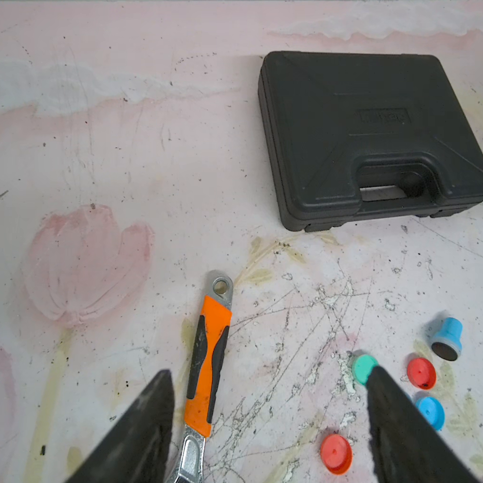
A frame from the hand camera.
Input: How far must the end effector move forward until its tips are level with the black case at (364, 120)?
Output: 11.0 inches forward.
Input: How far must the arm move sideways so the gripper is aligned with the black case at (364, 120)?
Output: 3.9 inches to the right, approximately.
Input: How much do I need to move up or down, in my own frame, to center the gripper on the black case at (364, 120)?
Output: Estimate: 0.4 inches up.
